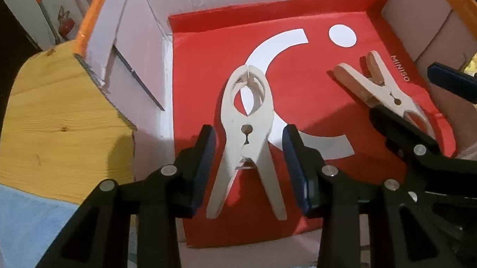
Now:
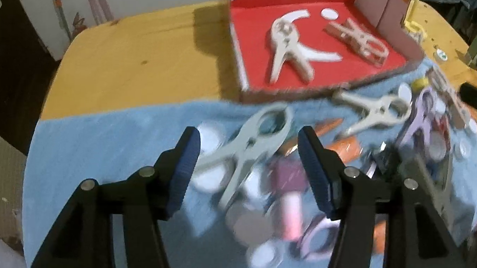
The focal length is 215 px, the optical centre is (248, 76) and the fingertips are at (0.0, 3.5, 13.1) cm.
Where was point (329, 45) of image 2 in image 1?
[336, 116]
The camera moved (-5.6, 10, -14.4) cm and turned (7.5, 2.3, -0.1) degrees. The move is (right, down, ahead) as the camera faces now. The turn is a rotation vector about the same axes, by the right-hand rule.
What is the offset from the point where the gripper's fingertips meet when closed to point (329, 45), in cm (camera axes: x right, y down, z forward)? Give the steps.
Same point in image 1: (336, 116)
Lens distortion: small
With the camera's turn undone = (336, 116) rotated by (-7.5, -2.3, 0.1) degrees = (329, 145)
Shift in y = 145 - 45 = 100 px
Pixels from centre = 145 - 76 = 69 px
Depth = (focal length × move down - pixels from centre × move ahead) / shift = (215 × 10 - 69 × (-14.4)) / 100 = (2150 - (-993.6)) / 100 = 3143.6 / 100 = 31.4 cm
Right of the camera ≈ 12.5 cm
Down from the camera ≈ -4.8 cm
From the fingertips = (right, down, depth) - fingertips = (12.5, -4.8, 31.4) - (0.0, 3.5, 13.1) = (12.5, -8.3, 18.3) cm
Between the fingers? no
